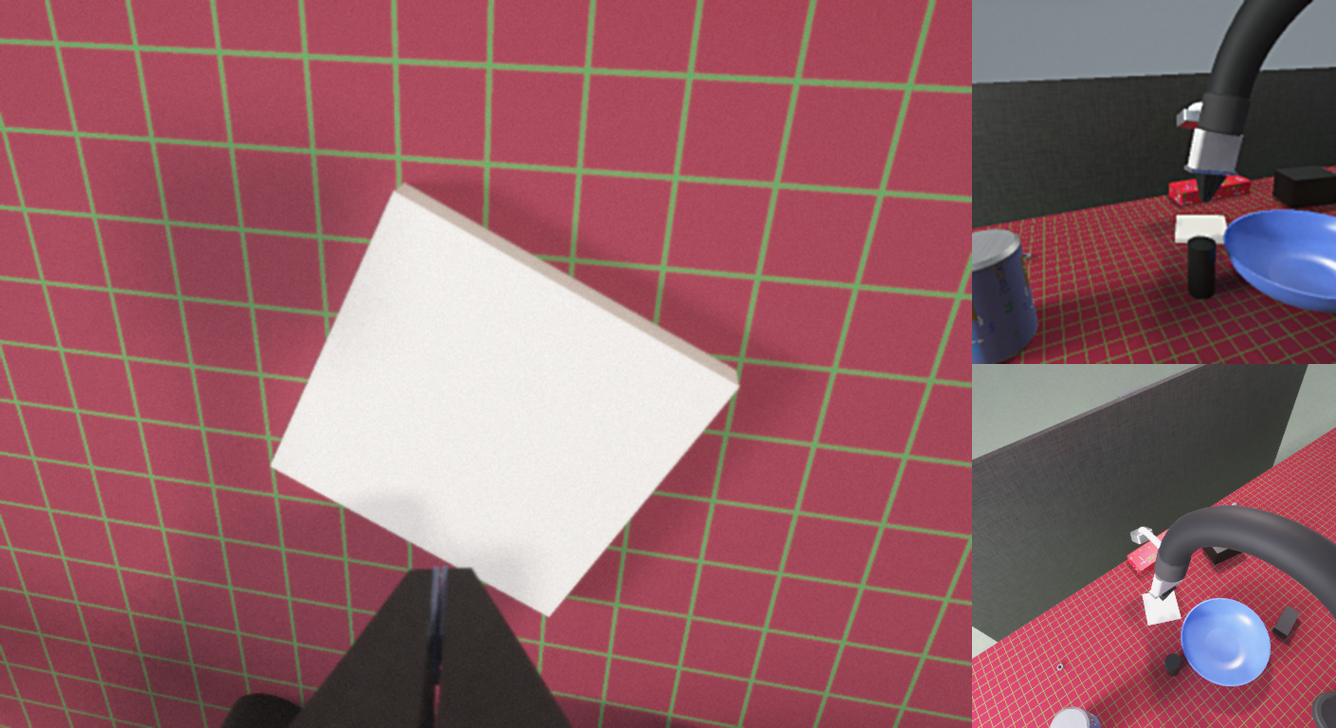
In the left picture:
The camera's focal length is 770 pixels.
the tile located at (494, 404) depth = 18.3 cm
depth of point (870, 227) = 15.4 cm
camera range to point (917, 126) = 14.5 cm
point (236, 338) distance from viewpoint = 19.9 cm
